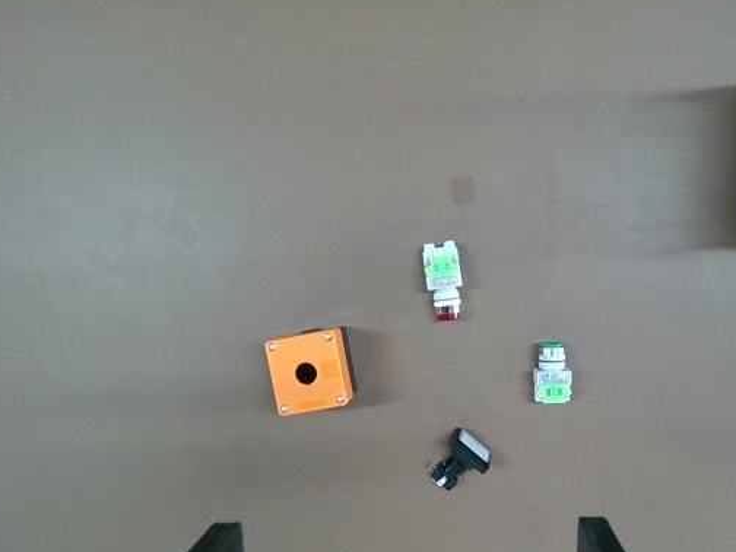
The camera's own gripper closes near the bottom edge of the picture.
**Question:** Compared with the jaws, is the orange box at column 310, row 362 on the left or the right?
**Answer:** Looks like left.

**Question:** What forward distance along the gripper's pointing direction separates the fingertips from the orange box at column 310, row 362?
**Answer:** 397 millimeters.

